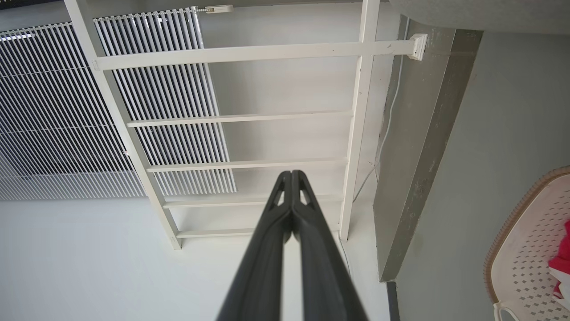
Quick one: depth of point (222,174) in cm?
102.1cm

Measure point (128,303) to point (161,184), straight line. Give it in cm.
61.2cm

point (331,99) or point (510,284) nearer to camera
point (510,284)

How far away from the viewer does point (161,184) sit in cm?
103.2cm

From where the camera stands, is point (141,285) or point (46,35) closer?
point (46,35)

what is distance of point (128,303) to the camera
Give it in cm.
102.9cm

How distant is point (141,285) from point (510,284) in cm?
137.3cm

